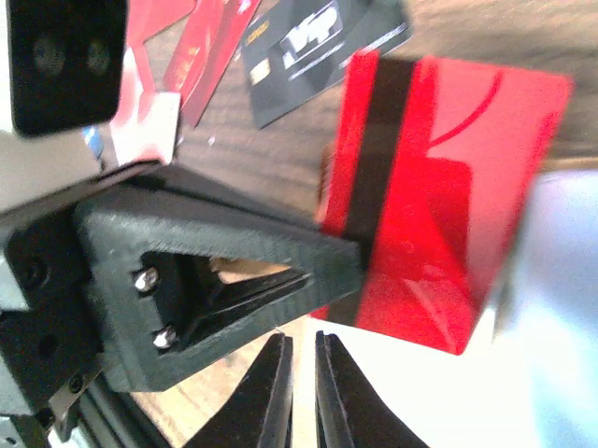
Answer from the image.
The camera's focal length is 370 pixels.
**Question:** Compare the depth of the red credit card at (439, 187) and the spot at pixel (85, 155); which is closer to the camera? Answer in a sentence.
**Answer:** Of the red credit card at (439, 187) and the spot at pixel (85, 155), nearest the camera position is the red credit card at (439, 187).

**Question:** depth of the spot at pixel (204, 294)
[centimetres] Answer in a sentence.
**Answer:** Measured from the camera, the spot at pixel (204, 294) is 13.8 cm away.

**Question:** Work out whether the spot at pixel (327, 158) or the spot at pixel (363, 82) is the more distant one. Answer in a sentence.
**Answer:** Between the spot at pixel (327, 158) and the spot at pixel (363, 82), the more distant from the lens is the spot at pixel (327, 158).

**Question:** Which is nearer to us in this shot, the spot at pixel (310, 99) or the spot at pixel (556, 170)? Answer in a sentence.
**Answer:** The nearer to the camera, of the spot at pixel (310, 99) and the spot at pixel (556, 170), is the spot at pixel (556, 170).

**Question:** Judging from the image, how far is the spot at pixel (310, 99) from the red credit card at (439, 187)? [centimetres] Answer in a sentence.
**Answer:** In the real scene, the spot at pixel (310, 99) and the red credit card at (439, 187) are separated by 8.3 cm, point to point.

